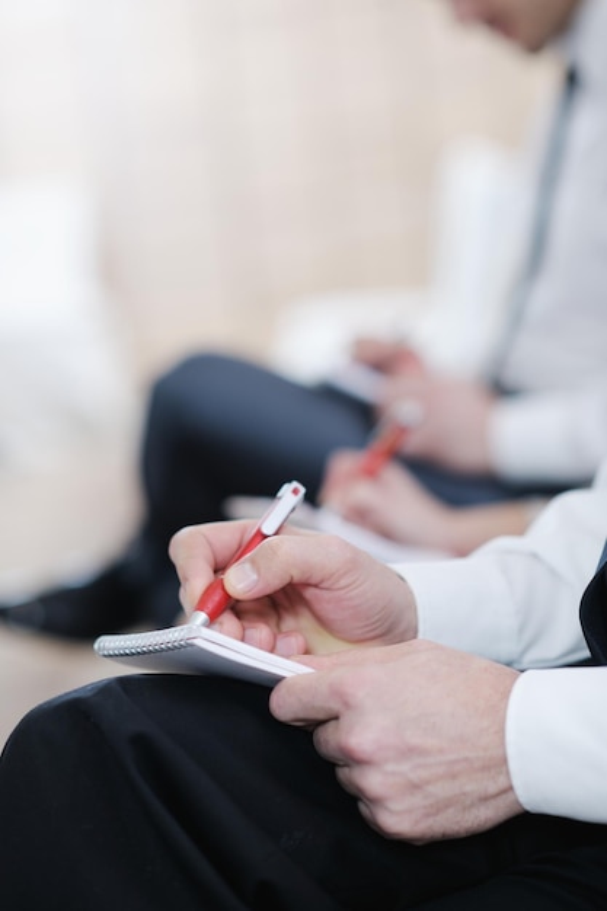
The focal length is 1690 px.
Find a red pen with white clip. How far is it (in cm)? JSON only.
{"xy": [258, 536], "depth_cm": 111.2}
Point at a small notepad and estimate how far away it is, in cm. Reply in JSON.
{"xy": [197, 654], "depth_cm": 103.5}
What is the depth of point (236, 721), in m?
1.07
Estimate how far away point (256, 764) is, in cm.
105.9
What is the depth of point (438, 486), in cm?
165.2
